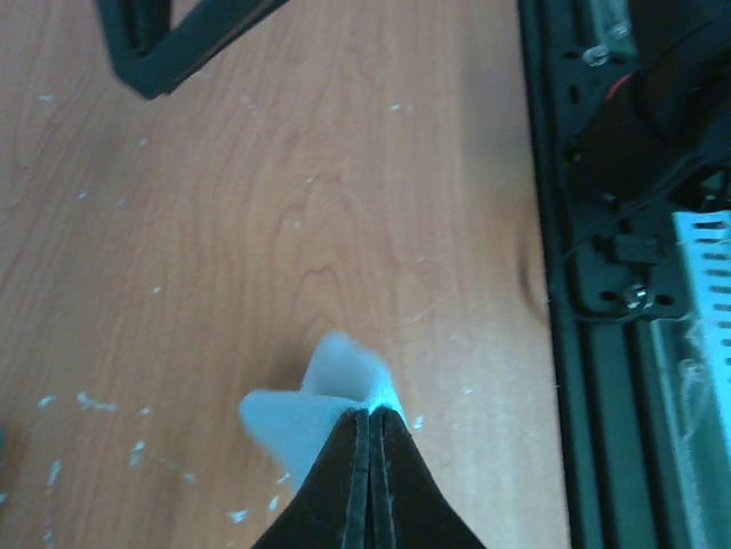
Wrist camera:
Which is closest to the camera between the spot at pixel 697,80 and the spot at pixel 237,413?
The spot at pixel 697,80 is the nearer one.
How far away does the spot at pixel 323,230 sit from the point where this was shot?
About 26.9cm from the camera.
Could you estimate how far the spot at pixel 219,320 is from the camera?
The depth is 24.5cm.
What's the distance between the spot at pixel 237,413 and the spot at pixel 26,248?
Around 15.0cm, point to point.
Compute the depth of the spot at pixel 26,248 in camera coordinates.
I'd say 24.6cm.
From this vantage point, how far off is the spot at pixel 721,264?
Maybe 28.7cm.
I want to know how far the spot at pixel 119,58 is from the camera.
About 14.1cm.
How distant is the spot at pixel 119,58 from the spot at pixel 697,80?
approx 21.9cm
